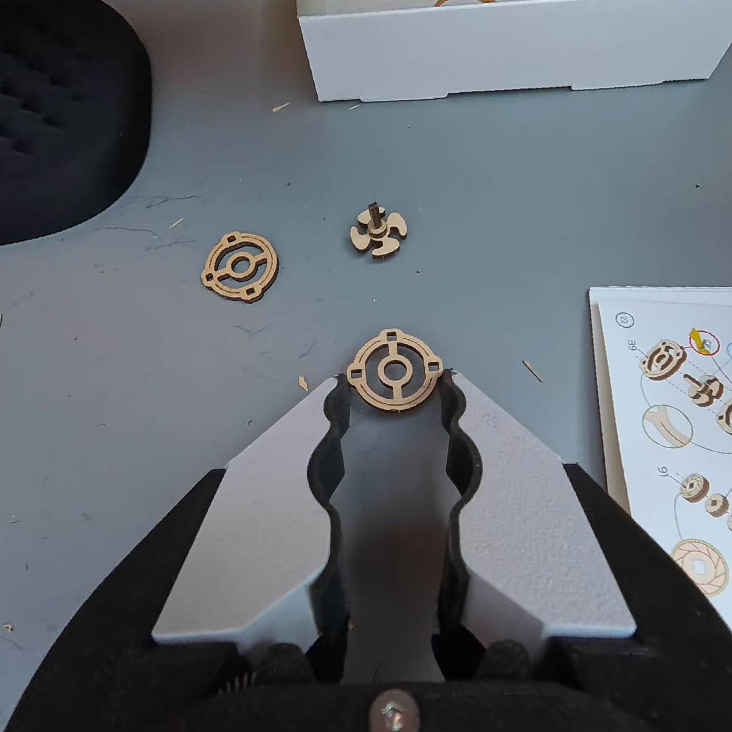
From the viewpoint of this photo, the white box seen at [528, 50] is 18 centimeters away.
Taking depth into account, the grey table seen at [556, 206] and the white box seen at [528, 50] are 6 centimeters apart.
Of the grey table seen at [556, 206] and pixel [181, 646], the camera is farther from the grey table seen at [556, 206].
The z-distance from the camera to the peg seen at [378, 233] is 17 centimeters.
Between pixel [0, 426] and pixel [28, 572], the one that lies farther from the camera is pixel [0, 426].
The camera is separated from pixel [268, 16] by 24 centimeters.
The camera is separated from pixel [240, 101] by 22 centimeters.
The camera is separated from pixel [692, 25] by 17 centimeters.
